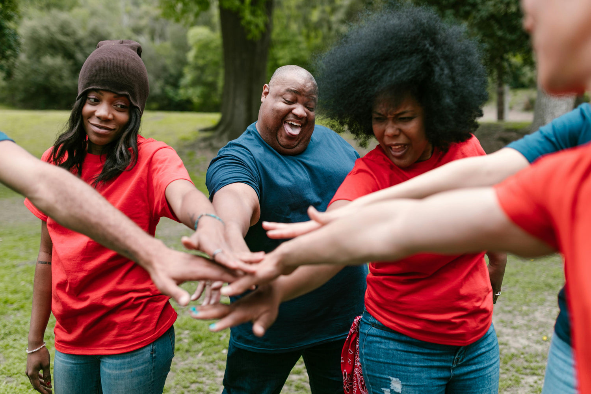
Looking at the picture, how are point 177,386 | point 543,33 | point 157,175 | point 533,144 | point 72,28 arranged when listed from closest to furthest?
point 543,33 → point 533,144 → point 157,175 → point 177,386 → point 72,28

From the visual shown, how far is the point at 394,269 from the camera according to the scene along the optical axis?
2.17 metres

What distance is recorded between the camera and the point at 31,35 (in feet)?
90.4

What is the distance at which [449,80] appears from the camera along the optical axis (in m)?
2.22

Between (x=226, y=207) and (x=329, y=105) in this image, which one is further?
(x=329, y=105)

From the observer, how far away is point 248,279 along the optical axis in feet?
6.01

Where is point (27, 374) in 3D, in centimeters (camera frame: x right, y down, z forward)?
(-154, 102, 259)

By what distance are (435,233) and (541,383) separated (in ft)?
13.2

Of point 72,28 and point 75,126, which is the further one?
point 72,28

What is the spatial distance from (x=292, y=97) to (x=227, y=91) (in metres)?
12.0

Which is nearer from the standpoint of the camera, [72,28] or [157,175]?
[157,175]

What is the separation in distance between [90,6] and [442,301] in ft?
167

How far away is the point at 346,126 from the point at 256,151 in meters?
0.61

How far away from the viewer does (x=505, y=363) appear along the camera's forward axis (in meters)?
4.62

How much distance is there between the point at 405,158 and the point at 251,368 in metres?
1.66

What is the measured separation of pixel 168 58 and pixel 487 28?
29.1m

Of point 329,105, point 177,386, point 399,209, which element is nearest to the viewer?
point 399,209

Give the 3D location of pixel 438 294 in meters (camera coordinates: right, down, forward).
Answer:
(0.67, 0.46, 2.10)

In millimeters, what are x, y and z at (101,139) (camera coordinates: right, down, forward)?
(-1019, -303, 2369)

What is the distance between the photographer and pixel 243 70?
45.6 ft

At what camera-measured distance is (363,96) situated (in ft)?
7.88

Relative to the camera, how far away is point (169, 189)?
2.15m

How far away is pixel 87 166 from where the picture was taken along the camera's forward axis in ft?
7.84
